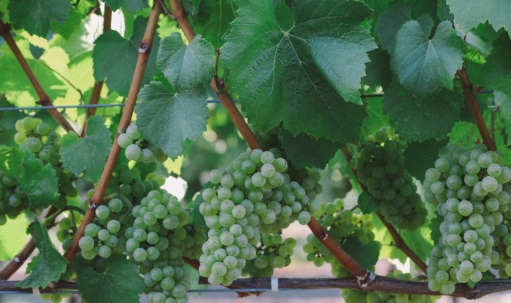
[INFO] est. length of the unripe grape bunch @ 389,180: 12.3 centimeters
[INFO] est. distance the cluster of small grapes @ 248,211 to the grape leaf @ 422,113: 21.6 centimeters
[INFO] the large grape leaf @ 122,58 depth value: 89.0 centimeters
